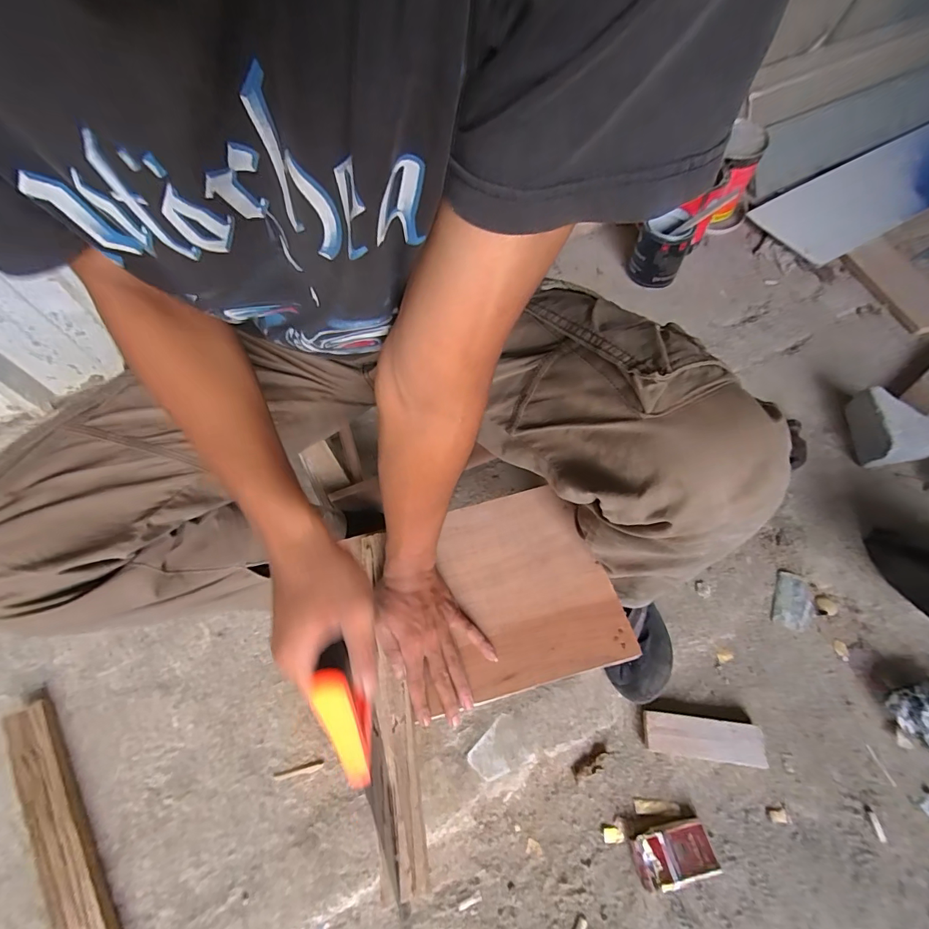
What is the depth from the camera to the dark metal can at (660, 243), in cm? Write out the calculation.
Edge pixels: (678, 208), (648, 289)
Real size across the view ≈ 19.5 cm
Size in the image = √((678 - 648)² + (289 - 208)²) = 86 px
Focal length ≈ 440 px
Distance = focal length · real size / size in the image = 440 · 19.5 / 86 = 99.8 cm
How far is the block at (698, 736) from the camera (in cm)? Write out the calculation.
Edge pixels: (644, 730), (765, 748)
Real size across the view ≈ 17.2 cm
Size in the image = √((765 - 644)² + (748 - 730)²) = 122 px
Distance = focal length · real size / size in the image = 440 · 17.2 / 122 = 62.0 cm
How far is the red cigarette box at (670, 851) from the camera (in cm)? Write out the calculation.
Edge pixels: (636, 870), (710, 842)
Real size across the view ≈ 10.1 cm
Size in the image = √((710 - 636)² + (870 - 842)²) = 79 px
Distance = focal length · real size / size in the image = 440 · 10.1 / 79 = 56.3 cm
